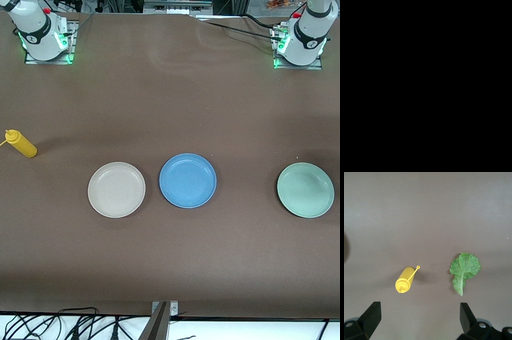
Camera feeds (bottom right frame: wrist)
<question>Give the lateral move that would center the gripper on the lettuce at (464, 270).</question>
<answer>Right 15.1 cm.</answer>
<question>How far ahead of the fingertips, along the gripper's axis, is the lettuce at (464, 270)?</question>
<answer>37.1 cm.</answer>
